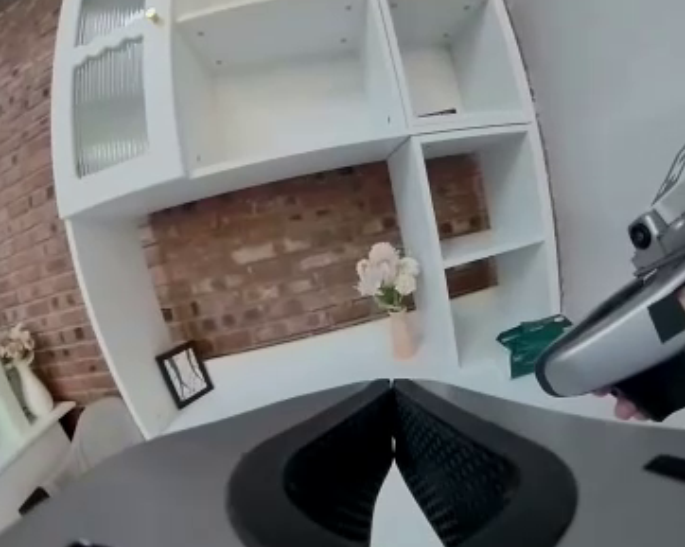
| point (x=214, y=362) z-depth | 77.9 cm. |
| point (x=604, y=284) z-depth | 67.5 cm. |
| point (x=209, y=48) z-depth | 51.3 cm. |
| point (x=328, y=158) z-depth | 55.5 cm. |
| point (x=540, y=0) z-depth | 51.3 cm. |
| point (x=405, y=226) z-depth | 66.6 cm. |
